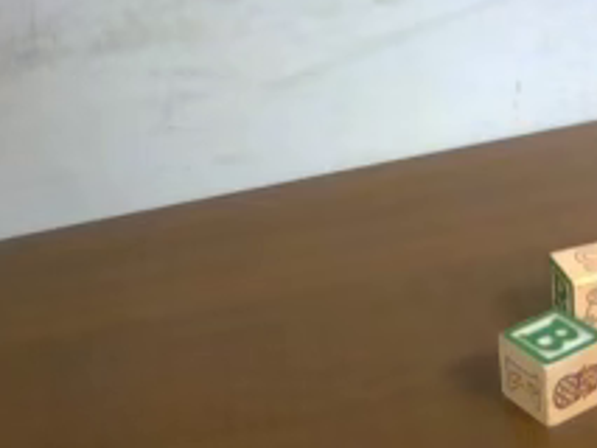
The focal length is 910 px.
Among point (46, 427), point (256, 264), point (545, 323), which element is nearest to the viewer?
point (545, 323)

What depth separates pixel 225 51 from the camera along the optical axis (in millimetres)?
607

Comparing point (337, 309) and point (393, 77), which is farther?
point (393, 77)

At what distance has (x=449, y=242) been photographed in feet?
1.724

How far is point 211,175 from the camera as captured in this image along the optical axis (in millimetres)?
642

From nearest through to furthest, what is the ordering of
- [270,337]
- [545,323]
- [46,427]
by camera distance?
[545,323] → [46,427] → [270,337]

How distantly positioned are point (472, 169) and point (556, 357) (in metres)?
0.257

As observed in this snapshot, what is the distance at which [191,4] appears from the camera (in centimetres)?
59.2

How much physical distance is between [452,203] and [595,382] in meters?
0.210

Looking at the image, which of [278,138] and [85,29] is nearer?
[85,29]

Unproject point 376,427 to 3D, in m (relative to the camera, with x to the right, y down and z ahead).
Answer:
(0.033, 0.087, 0.389)

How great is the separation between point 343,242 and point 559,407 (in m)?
0.205

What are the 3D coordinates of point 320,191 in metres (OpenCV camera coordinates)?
(0.013, -0.020, 0.617)

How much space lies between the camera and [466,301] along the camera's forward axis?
1.536 ft

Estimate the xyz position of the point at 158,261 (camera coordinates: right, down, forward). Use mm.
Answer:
(-89, 24, 570)

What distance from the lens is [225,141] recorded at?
0.632m

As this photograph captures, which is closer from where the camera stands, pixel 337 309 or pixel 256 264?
pixel 337 309

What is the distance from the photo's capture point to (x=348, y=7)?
1.968 feet

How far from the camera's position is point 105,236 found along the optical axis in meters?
0.617

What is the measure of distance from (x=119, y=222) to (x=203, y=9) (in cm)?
15.6

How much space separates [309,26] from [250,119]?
0.072m

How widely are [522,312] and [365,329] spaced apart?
2.95 inches

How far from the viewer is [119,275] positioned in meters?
0.560
